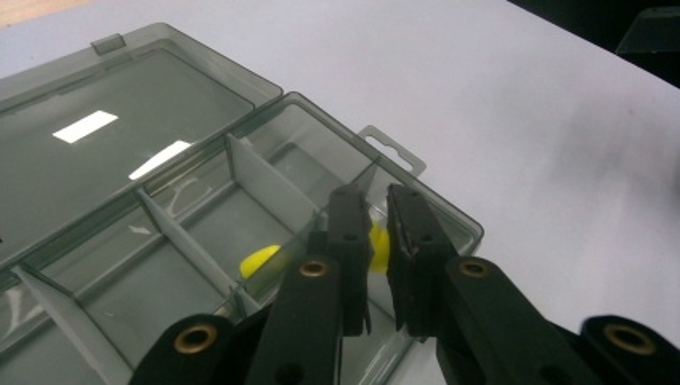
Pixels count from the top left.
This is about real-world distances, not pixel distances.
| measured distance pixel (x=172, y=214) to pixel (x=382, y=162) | 11.8 cm |
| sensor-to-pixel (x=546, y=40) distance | 36.2 cm |
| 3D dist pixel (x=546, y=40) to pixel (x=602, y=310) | 28.5 cm |
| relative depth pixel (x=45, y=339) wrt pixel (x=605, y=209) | -9.7 cm |
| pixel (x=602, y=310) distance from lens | 20.2 cm |
